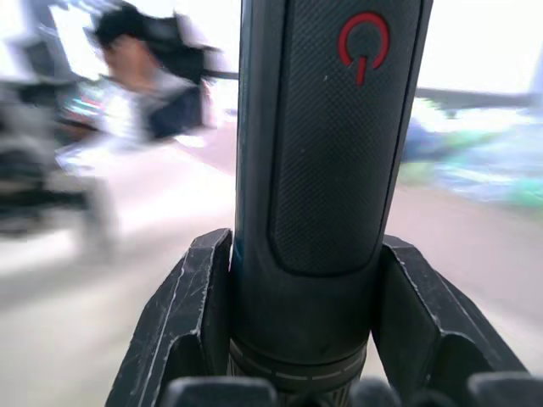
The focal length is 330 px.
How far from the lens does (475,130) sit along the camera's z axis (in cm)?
50.2

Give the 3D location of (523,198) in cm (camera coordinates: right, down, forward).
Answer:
(28.1, 0.2, 37.6)

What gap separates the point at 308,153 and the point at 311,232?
0.015 meters

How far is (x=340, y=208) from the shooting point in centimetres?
6.4

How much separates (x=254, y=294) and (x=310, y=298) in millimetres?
12

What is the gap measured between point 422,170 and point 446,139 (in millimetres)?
82

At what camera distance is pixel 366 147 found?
61mm

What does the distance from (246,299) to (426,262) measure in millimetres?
40

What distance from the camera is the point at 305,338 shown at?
73 mm

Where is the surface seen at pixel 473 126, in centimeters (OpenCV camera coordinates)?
(30.4, -10.9, 51.4)

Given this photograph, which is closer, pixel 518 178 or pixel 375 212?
pixel 375 212

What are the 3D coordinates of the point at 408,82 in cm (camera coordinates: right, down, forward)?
(2.4, -2.1, 6.1)

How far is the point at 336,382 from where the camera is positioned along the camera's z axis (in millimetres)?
78

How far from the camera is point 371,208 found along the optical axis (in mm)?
66

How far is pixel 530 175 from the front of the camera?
0.390 m

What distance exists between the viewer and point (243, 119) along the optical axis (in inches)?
2.49

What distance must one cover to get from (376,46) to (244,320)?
0.205ft

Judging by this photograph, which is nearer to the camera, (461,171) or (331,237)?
(331,237)

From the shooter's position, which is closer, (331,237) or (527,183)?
(331,237)

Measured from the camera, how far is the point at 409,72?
61 mm
